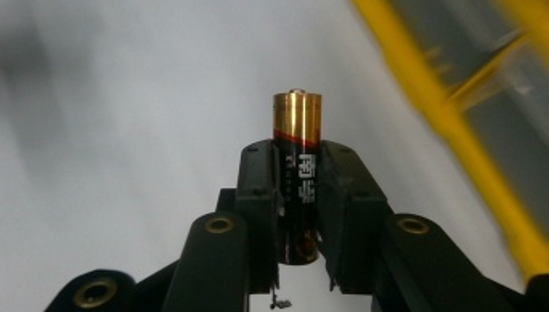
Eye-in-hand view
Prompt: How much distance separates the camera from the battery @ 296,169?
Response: 9.7 cm

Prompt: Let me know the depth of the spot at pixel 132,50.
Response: 29.0 cm

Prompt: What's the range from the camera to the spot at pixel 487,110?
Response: 22.5 cm

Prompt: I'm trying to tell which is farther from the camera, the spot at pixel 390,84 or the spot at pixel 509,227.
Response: The spot at pixel 390,84

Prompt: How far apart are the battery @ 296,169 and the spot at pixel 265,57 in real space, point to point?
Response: 21.3 cm

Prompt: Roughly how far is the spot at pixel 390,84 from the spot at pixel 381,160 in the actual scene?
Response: 6.5 cm

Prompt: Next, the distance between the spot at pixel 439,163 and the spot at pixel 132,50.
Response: 26.5 cm

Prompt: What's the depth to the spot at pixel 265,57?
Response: 29.2 cm

